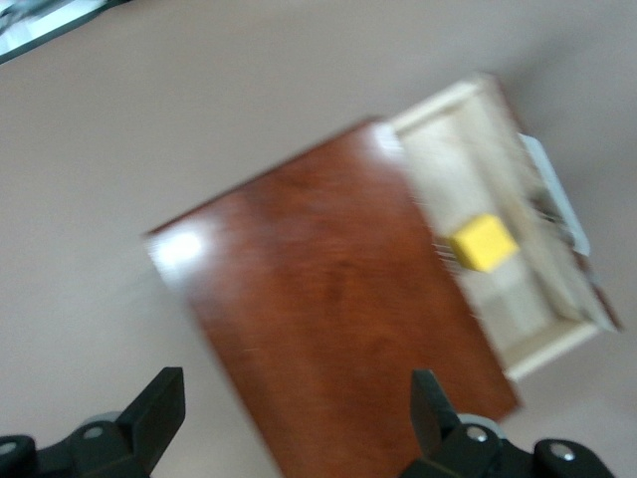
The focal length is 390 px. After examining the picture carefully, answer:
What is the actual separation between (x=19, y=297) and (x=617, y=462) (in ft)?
3.271

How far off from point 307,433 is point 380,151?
295 mm

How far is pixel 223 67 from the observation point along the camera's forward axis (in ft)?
1.921

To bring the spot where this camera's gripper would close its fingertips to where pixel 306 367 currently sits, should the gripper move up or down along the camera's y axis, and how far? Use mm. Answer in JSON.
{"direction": "down", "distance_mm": 64}

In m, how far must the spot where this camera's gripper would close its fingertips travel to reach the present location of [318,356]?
0.233

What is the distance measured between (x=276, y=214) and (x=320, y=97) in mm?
291

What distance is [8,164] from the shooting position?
58.0cm

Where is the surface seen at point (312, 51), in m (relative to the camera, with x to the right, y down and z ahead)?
(-0.015, -0.295, 0.589)

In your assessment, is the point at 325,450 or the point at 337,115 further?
the point at 337,115

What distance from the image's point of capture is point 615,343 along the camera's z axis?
24.62 inches

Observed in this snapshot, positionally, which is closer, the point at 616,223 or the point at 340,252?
the point at 340,252

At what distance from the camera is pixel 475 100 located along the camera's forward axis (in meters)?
0.445

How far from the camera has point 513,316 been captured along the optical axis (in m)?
0.508

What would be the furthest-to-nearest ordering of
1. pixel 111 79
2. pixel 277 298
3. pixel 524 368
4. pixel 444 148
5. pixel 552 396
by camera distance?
pixel 552 396
pixel 111 79
pixel 444 148
pixel 524 368
pixel 277 298

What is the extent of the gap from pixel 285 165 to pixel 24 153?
0.465 meters

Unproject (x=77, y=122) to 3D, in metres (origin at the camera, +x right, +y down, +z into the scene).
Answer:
(-0.372, -0.183, 0.581)

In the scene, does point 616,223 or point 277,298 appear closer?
point 277,298

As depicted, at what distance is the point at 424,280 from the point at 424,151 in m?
0.180

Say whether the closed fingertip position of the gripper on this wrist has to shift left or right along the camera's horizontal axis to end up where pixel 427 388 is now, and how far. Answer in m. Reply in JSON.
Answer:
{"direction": "right", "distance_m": 0.046}

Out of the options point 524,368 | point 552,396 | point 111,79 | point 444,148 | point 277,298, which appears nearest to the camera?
point 277,298

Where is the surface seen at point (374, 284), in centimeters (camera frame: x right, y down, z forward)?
(5.4, 4.1, 39.0)

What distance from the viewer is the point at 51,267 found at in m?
0.590

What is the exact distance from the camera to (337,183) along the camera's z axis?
1.256 feet

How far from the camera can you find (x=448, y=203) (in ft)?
1.615

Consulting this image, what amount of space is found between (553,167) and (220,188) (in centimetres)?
52.7

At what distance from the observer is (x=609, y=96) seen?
60.7 centimetres

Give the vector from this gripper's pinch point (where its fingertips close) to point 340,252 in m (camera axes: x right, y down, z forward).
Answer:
(0.030, -0.053, 0.223)
